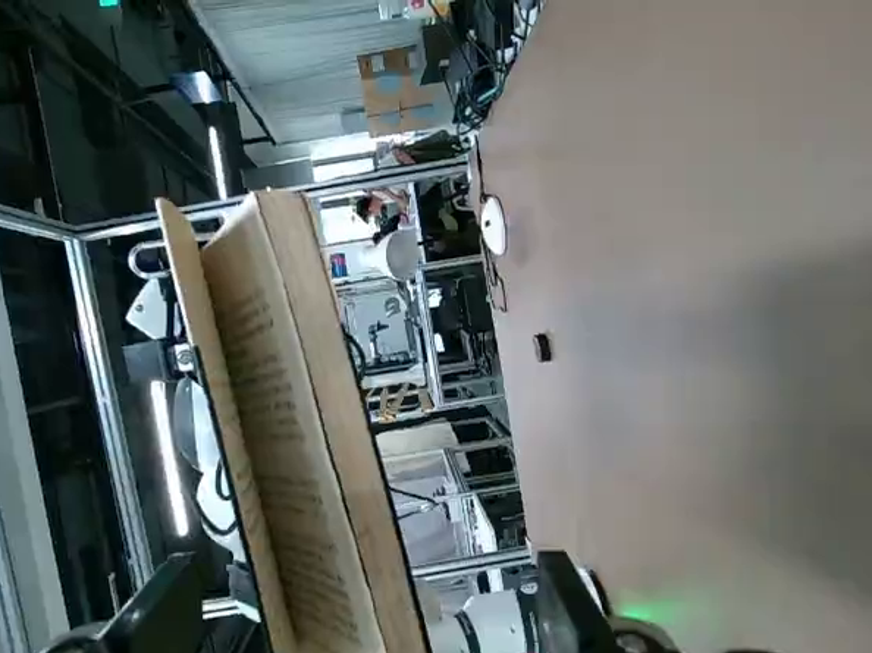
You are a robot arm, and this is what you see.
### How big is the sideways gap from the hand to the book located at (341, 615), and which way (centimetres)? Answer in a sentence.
The off-center distance of the book located at (341, 615) from the gripper centerline is 1cm left.

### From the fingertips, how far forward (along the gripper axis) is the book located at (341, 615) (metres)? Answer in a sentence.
Depth-wise, along the approach, the book located at (341, 615) lies in front of the fingers by 0.02m.

